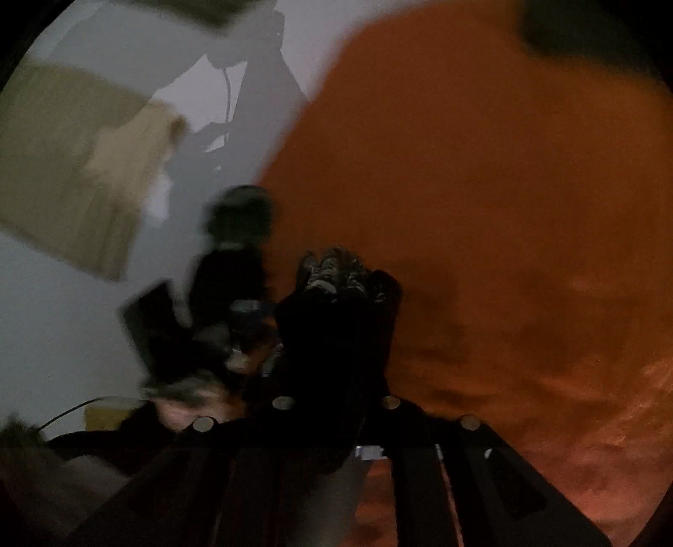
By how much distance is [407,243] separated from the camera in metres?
0.330

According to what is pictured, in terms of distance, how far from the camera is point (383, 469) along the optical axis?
0.873 feet

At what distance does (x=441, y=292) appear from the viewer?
277 millimetres

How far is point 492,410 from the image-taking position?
0.194 meters

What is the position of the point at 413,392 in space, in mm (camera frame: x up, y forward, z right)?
(-123, 266, 89)

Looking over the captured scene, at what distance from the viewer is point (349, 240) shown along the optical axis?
418mm

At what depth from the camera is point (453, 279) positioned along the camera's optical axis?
0.269 meters

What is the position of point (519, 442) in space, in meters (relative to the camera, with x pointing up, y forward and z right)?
(-0.148, 0.163, 0.173)

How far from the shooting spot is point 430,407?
0.808 ft

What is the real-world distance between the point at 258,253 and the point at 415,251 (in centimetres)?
40.6

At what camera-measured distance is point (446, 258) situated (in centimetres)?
28.3

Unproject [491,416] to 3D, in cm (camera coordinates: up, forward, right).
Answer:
(-12.7, 19.3, 15.0)

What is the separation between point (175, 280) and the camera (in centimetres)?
81.0
